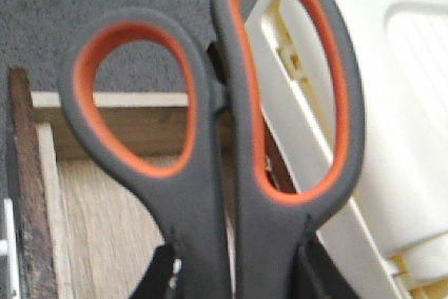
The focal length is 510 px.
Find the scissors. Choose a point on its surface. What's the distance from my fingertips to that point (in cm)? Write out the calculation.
Where the fingertips would meet: pixel (234, 283), depth ≈ 11.7 cm
Scissors: pixel (181, 193), depth ≈ 11.0 cm
Ahead = object depth - fingertip depth = 11.0 - 11.7 = -0.7 cm
Right of the fingertips ≈ -1.1 cm
Down from the fingertips ≈ -2.1 cm
Straight-line distance = sqrt(ahead^2 + right^2 + down^2) = sqrt((-0.7)^2 + (-1.1)^2 + (-2.1)^2) = 2.5 cm
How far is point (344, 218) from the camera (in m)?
0.21
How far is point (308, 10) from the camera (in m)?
0.12
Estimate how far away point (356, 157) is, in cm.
11.7
